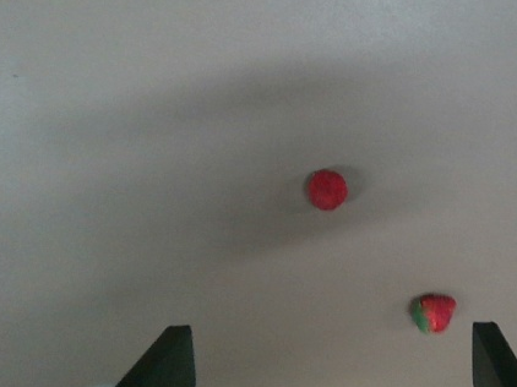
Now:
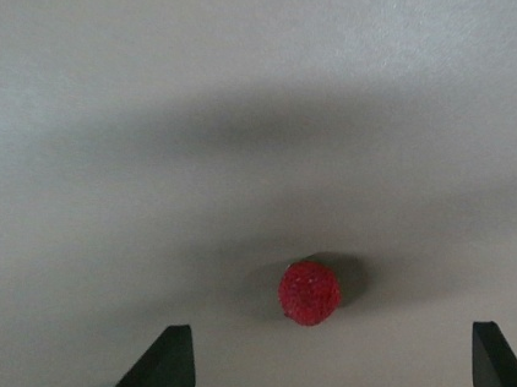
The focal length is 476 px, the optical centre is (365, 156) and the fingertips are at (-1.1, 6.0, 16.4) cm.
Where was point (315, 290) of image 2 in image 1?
[329, 188]
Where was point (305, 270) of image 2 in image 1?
[322, 176]
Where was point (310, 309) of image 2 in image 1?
[328, 200]
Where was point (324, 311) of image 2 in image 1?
[339, 201]
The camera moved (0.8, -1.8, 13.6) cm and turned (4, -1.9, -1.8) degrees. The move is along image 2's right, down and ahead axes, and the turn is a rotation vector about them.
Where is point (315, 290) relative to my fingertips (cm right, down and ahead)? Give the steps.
In image 1: (329, 188)
Lens distortion: small
Without the rotation = (329, 188) rotated by (-4, 1.9, 1.8) degrees = (343, 221)
Disparity in y = 221 − 290 = -69 px
Pixels from centre = 221 − 156 = 65 px
Depth = (focal length × move down − pixels from centre × move ahead) / disparity = (476 × (-1.8) − 65 × 13.6) / (-69) = (-856.8 − 884) / (-69) = -1740.8 / (-69) = 25.2 cm
Right of the camera = (x − centre x) × depth / focal length = (315 − 365) × 25.2 / 476 = -2.6 cm
Down from the camera = (y − centre y) × depth / focal length = (290 − 156) × 25.2 / 476 = 7.1 cm
Offset = (right, down, depth) − fingertips = (-2.6, 7.1, 25.2) − (-1.1, 6.0, 16.4) = (-1.5, 1.1, 8.8) cm
Would the fingertips close on that exact spot? no
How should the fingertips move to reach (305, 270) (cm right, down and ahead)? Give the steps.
In image 1: (322, 176)
Lens distortion: small
Without the rotation = (322, 176) rotated by (-4, 1.9, 1.8) degrees = (337, 208)
Disparity in y = 208 − 270 = -62 px
Pixels from centre = 208 − 156 = 52 px
Depth = (focal length × move down − pixels from centre × move ahead) / disparity = (476 × (-1.8) − 52 × 13.6) / (-62) = (-856.8 − 707.2) / (-62) = -1564 / (-62) = 25.2 cm
Right of the camera = (x − centre x) × depth / focal length = (305 − 365) × 25.2 / 476 = -3.2 cm
Down from the camera = (y − centre y) × depth / focal length = (270 − 156) × 25.2 / 476 = 6.0 cm
Offset = (right, down, depth) − fingertips = (-3.2, 6.0, 25.2) − (-1.1, 6.0, 16.4) = (-2.1, 0.0, 8.8) cm
Would the fingertips close on that exact spot? no
